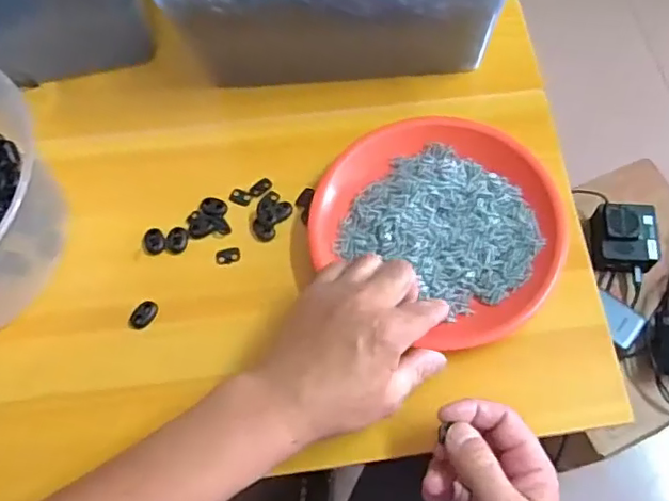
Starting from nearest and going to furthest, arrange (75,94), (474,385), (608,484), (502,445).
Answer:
1. (502,445)
2. (474,385)
3. (75,94)
4. (608,484)

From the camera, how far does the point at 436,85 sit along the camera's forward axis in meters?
0.582

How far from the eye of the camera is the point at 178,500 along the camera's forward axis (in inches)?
13.78

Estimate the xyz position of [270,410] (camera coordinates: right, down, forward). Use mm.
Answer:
(-35, 93, 364)

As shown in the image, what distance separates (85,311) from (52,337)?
0.094 feet

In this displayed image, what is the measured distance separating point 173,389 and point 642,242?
0.563 metres

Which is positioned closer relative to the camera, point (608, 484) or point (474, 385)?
point (474, 385)

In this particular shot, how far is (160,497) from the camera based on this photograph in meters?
0.348

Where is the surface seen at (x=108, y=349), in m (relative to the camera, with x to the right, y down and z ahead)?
(-0.165, 0.073, 0.488)

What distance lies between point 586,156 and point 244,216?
2.722 feet

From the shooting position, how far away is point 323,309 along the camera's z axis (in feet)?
1.272

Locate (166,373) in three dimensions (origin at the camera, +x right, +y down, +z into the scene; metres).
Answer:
(-0.122, 0.092, 0.484)

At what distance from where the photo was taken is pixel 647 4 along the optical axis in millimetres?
1198

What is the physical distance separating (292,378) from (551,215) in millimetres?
237

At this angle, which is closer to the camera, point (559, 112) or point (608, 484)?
point (608, 484)

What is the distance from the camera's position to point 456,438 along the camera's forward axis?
36.9cm

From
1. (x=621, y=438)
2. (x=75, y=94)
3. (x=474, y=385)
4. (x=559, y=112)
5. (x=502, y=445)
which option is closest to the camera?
(x=502, y=445)

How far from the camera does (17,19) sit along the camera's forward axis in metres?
0.588

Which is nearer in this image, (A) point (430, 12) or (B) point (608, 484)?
(A) point (430, 12)

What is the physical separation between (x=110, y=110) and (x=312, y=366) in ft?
1.083

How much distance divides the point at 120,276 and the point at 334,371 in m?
0.220

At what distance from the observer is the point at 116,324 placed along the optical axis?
0.494m

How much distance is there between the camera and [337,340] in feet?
1.218
